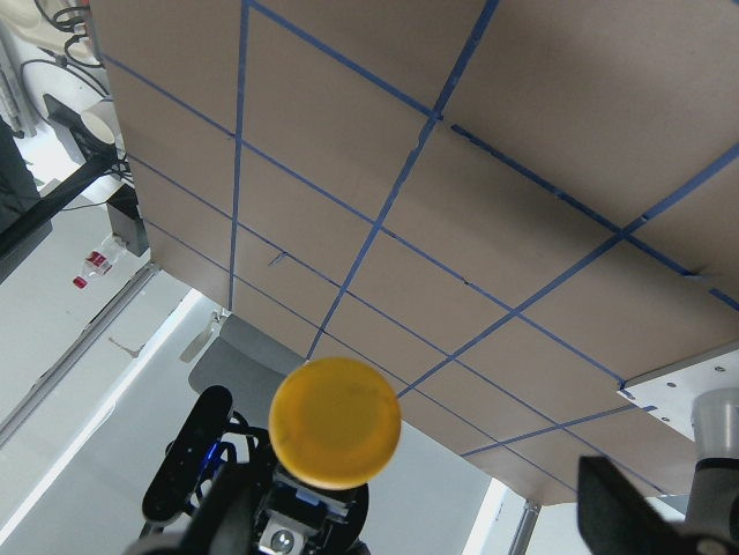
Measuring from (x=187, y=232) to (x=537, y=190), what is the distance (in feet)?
2.643

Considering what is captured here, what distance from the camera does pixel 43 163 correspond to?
1402mm

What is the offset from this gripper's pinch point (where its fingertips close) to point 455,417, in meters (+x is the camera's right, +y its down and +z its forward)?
(0.180, 0.264, 1.072)

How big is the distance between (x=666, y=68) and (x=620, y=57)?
0.037 meters

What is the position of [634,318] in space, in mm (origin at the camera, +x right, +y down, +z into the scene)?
(331, 52, 676)

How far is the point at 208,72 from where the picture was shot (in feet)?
2.314

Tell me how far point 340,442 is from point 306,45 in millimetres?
534

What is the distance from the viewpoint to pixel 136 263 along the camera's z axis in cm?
149.8

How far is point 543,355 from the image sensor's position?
0.848 meters

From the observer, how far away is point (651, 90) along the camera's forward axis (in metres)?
0.448

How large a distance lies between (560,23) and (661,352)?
1.505ft

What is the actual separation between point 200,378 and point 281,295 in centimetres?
118.2

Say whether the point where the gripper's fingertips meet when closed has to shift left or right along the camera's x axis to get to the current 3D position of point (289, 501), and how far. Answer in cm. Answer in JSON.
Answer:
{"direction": "left", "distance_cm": 4.9}

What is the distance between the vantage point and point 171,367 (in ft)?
7.739

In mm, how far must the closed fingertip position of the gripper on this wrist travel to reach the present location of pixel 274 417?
44

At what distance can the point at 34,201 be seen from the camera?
3.835 feet

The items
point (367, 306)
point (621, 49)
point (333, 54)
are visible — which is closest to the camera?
point (621, 49)

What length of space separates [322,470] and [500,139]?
0.478 m

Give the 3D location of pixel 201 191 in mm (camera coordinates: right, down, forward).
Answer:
(-309, -156, 975)

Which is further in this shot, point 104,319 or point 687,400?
point 104,319

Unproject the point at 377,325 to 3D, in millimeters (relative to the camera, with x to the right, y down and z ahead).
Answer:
(10, 94, 1055)

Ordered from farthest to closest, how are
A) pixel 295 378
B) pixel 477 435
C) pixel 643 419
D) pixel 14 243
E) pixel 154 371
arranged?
pixel 154 371, pixel 477 435, pixel 14 243, pixel 643 419, pixel 295 378

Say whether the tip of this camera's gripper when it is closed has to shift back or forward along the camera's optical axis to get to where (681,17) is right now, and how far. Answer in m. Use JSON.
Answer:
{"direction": "forward", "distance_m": 0.235}

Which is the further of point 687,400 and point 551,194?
point 687,400

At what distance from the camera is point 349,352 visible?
1230 mm

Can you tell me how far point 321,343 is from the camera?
127.5cm

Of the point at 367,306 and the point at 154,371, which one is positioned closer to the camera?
the point at 367,306
